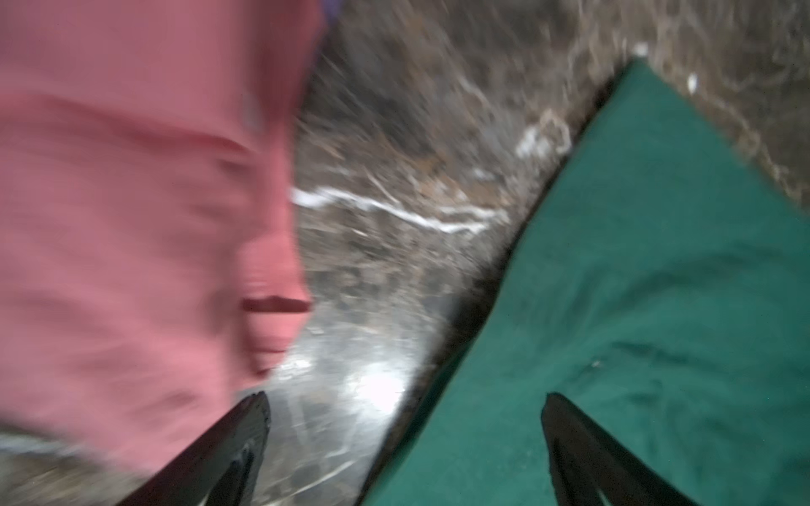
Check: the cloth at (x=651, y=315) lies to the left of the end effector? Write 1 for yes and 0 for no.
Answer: 0
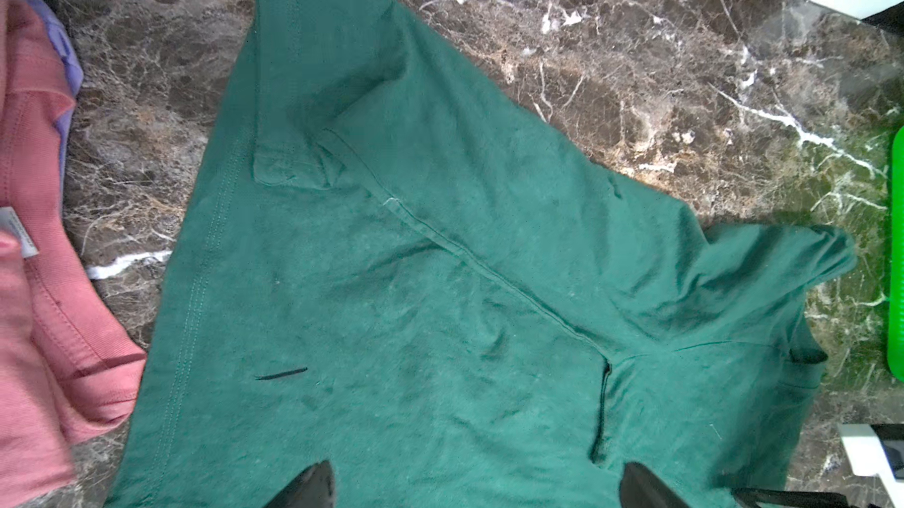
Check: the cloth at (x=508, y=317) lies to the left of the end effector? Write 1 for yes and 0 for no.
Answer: 0
